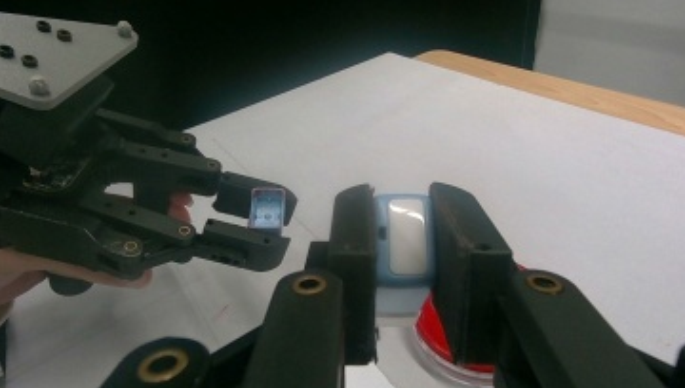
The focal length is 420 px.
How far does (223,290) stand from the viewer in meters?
0.28

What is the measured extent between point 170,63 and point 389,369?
1.946 feet

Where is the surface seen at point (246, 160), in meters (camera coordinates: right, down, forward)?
(-0.094, -0.033, 0.413)

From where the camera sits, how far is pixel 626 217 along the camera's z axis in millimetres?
271

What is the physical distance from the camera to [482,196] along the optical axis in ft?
1.03

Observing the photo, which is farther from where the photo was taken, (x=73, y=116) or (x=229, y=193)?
(x=229, y=193)

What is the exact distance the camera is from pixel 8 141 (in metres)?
0.16

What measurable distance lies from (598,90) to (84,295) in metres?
0.55

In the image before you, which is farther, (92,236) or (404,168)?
(404,168)

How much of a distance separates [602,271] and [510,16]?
4.372 feet

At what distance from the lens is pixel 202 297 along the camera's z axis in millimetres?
277

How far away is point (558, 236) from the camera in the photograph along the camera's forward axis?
10.54 inches

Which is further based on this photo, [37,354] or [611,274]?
[37,354]

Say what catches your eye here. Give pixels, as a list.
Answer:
- red dish [444,354]

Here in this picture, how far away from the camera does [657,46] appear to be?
1293 mm

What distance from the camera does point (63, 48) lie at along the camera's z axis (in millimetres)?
157

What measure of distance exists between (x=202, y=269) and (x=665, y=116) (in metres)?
0.46

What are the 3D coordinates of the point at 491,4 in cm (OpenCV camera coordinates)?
(46.5, -58.9, 125.8)
